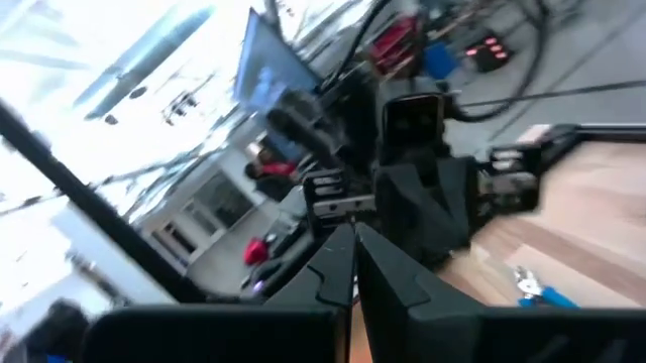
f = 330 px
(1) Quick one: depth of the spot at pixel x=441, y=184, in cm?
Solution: 22.6 cm.
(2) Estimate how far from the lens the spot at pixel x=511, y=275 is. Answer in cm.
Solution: 46.8 cm.
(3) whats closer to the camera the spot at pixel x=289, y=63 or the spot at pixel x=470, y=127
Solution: The spot at pixel x=289, y=63.
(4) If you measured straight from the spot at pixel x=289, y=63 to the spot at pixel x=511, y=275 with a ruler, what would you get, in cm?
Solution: 80.1 cm.
